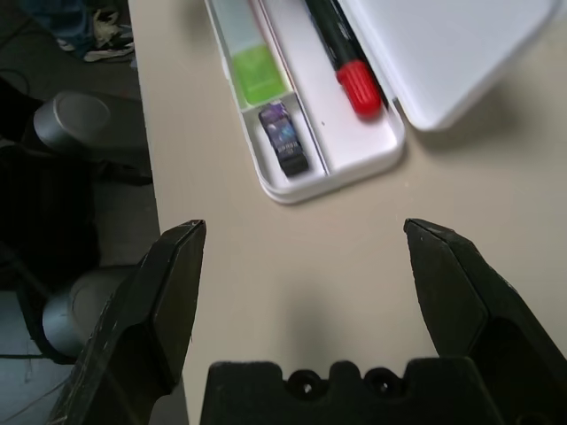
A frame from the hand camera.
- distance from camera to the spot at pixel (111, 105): 435 millimeters
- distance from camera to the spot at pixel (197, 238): 117 millimeters
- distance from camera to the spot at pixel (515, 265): 170 millimeters
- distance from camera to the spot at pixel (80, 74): 1283 millimeters
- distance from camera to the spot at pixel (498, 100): 197 millimeters
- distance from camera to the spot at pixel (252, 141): 222 millimeters
